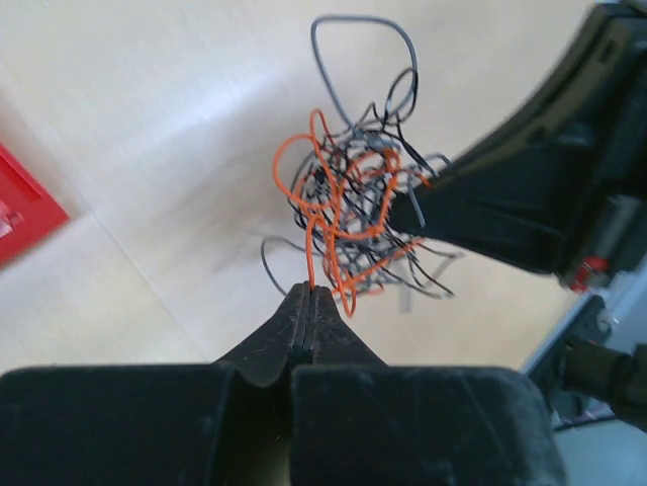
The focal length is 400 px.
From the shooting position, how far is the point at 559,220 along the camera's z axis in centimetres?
17.1

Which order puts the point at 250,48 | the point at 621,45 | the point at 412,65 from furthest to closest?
the point at 412,65
the point at 250,48
the point at 621,45

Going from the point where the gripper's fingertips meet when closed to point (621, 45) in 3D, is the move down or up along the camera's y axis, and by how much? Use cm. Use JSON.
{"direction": "up", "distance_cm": 8.0}

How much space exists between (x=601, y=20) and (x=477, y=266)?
0.280 m

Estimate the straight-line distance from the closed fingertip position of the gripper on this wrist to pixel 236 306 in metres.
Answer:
0.140

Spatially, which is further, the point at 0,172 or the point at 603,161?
the point at 0,172

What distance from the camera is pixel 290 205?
0.945 ft

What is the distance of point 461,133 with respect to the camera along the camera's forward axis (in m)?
0.368

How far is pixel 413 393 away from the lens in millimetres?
33

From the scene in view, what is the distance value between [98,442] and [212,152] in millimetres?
247

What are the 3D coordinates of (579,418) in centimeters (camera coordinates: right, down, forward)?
(32.5, 21.7, 50.1)

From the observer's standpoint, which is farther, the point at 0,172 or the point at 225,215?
the point at 225,215

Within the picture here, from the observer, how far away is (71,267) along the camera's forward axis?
224 millimetres

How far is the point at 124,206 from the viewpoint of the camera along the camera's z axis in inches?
9.25

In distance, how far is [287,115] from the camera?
11.05 inches

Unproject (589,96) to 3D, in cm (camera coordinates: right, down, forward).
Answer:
(9.2, -5.3, 13.6)

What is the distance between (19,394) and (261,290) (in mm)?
252

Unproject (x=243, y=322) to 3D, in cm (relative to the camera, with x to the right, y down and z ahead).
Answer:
(-5.9, 5.2, 27.9)

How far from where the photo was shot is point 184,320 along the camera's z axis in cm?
25.9

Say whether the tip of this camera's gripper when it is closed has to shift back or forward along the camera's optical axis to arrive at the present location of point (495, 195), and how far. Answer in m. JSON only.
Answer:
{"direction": "forward", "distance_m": 0.028}

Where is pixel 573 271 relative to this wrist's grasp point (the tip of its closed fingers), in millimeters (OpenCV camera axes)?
(112, -6, 19)

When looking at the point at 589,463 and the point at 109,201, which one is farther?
the point at 589,463

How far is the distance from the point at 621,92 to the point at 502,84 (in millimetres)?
291

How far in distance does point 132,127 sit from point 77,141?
0.031 meters

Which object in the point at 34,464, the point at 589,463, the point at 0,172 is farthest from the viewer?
the point at 589,463

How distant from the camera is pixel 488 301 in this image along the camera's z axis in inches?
16.13

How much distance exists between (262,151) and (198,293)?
106mm
